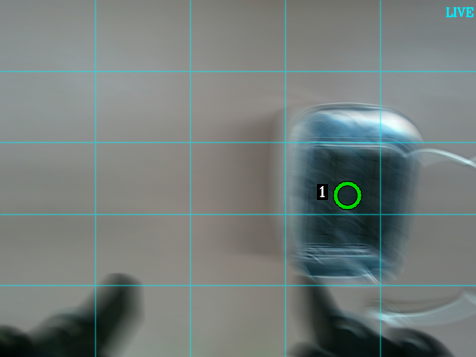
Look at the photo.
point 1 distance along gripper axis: 22.5 cm
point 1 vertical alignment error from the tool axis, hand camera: up: 1.3 cm
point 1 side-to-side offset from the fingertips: right: 15.8 cm
